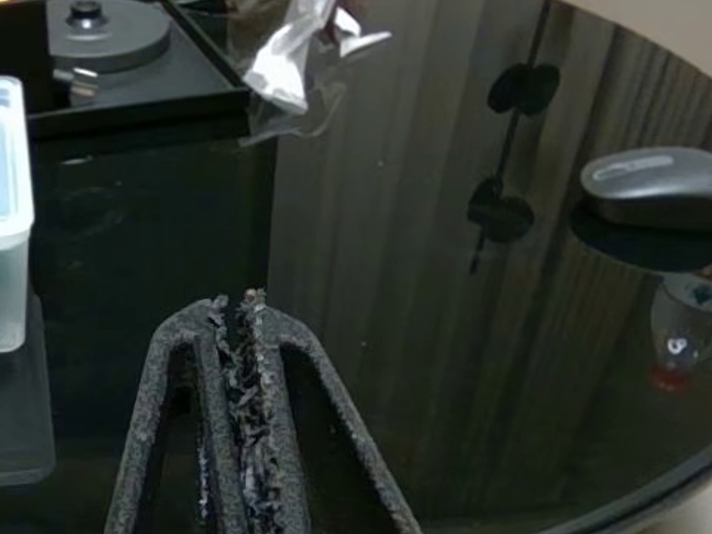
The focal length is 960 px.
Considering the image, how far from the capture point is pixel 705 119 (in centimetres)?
79.3

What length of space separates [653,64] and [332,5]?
0.878 feet

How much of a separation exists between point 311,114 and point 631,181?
232 mm

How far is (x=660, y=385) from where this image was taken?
20.62 inches

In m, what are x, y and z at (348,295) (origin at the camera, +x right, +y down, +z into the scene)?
(-0.007, 0.016, 0.556)

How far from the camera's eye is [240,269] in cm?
56.5

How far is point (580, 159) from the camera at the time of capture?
0.723 m

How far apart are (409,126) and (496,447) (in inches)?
13.01

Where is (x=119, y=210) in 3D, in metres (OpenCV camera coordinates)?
(-0.152, -0.037, 0.604)

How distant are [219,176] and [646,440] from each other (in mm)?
317

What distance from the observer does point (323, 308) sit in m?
0.541

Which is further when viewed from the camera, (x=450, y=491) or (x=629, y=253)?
(x=629, y=253)

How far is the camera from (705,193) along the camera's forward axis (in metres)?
0.637

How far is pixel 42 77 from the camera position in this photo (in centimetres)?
67.2

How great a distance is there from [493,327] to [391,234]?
101 mm

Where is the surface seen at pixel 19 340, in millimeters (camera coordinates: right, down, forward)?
(-174, 37, 475)

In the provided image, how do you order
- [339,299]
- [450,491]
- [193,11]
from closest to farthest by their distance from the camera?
[450,491] < [339,299] < [193,11]

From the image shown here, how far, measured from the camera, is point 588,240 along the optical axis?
2.076 feet

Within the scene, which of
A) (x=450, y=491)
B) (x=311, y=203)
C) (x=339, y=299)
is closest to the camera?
(x=450, y=491)

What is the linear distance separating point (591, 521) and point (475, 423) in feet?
0.232

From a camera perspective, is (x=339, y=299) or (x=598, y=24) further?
(x=598, y=24)

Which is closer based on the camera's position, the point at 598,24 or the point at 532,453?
the point at 532,453

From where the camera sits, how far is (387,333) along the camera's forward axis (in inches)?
20.91
